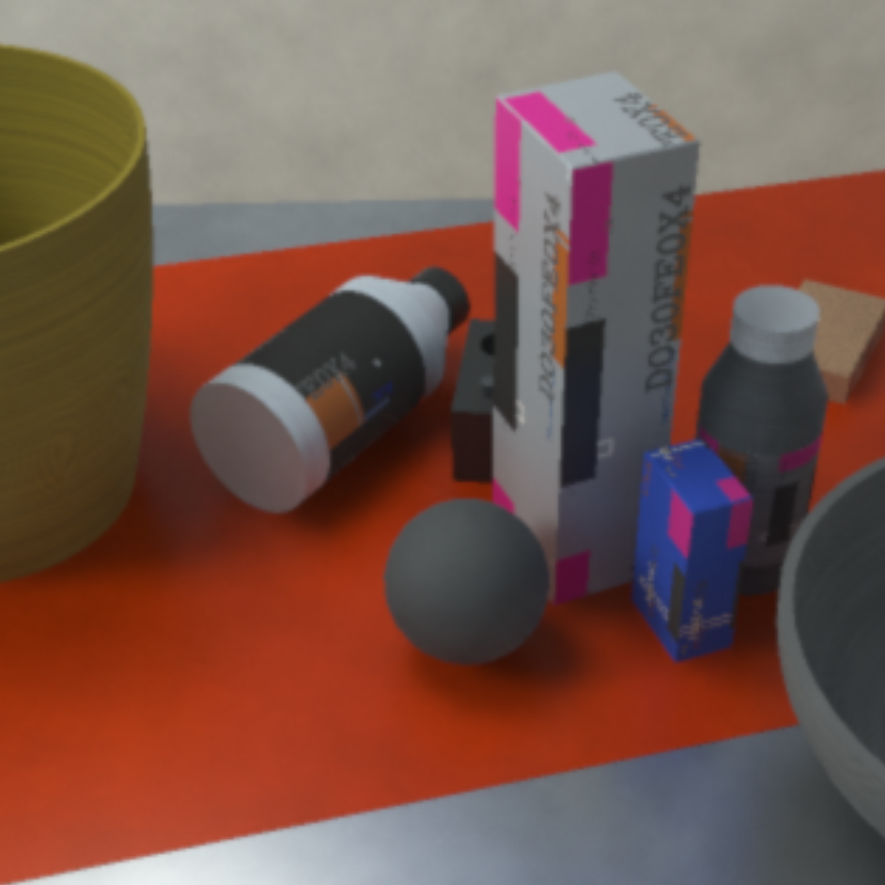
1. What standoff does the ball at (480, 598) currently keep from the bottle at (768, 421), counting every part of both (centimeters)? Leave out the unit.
6.6
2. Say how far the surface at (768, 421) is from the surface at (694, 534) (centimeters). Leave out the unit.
5.2
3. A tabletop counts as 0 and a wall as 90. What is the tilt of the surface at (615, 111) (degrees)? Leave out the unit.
0
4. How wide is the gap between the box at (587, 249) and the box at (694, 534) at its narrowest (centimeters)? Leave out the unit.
1.0
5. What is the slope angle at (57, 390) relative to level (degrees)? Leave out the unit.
81
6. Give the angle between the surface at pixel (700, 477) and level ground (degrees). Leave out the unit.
0
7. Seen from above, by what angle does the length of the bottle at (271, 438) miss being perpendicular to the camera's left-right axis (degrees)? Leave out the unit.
36
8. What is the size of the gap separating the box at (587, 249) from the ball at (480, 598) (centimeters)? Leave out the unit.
0.8
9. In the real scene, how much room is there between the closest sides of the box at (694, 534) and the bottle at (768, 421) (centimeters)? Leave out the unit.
0.6
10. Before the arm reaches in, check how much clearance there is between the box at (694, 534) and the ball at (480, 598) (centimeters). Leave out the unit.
3.7
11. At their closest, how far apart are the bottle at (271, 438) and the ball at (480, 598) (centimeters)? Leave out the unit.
6.0
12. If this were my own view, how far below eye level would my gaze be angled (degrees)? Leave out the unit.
37
